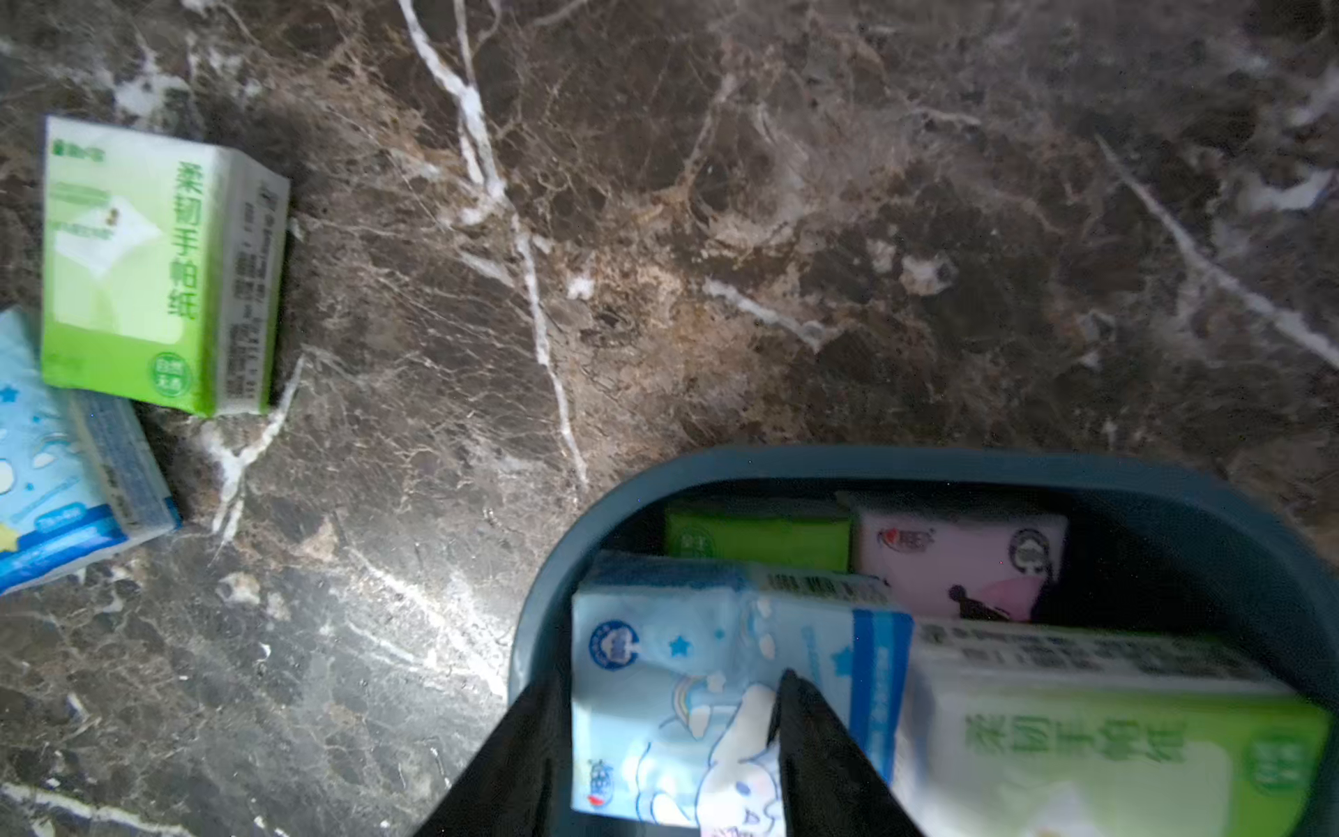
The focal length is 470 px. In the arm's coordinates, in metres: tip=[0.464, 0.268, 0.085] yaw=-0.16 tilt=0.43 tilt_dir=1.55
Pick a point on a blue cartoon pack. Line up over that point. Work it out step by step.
Blue cartoon pack: at (673, 652)
Going straight down, the gripper lands at: (666, 689)
Gap right in the picture ~ 0.001 m
Gap up in the picture ~ 0.007 m
Picture right, in the arm's axes = (cos(yaw), sin(yaw)) = (cos(-0.16), sin(-0.16)) = (0.987, -0.159)
Picture up, in the arm's axes = (-sin(yaw), cos(yaw)) = (0.159, 0.987)
Move = gap right * picture right + gap up * picture up = 0.001 * (0.987, -0.159) + 0.007 * (0.159, 0.987) = (0.002, 0.007) m
Target = tip + move = (0.464, 0.268) + (0.002, 0.007) = (0.466, 0.275) m
Distance to move = sqrt(0.002**2 + 0.007**2) = 0.007 m
Lined up already (within 0.02 m)? 0.007 < 0.02, so yes
